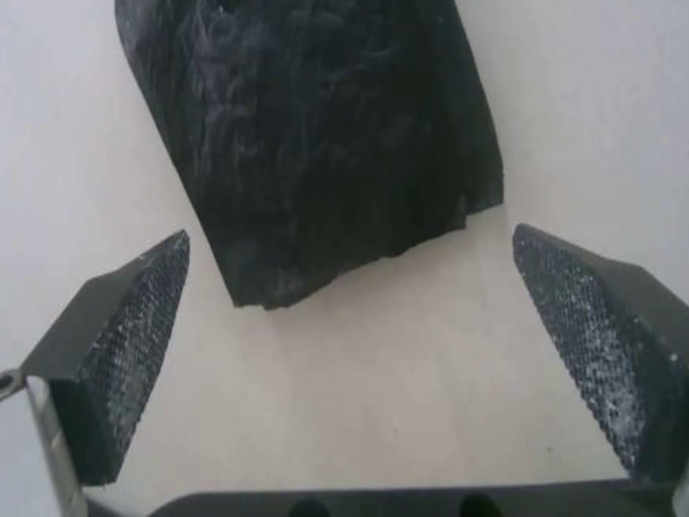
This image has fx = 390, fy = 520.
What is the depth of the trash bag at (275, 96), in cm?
38.0
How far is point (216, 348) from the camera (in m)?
0.607
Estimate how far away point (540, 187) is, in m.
0.387
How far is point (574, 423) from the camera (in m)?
0.488
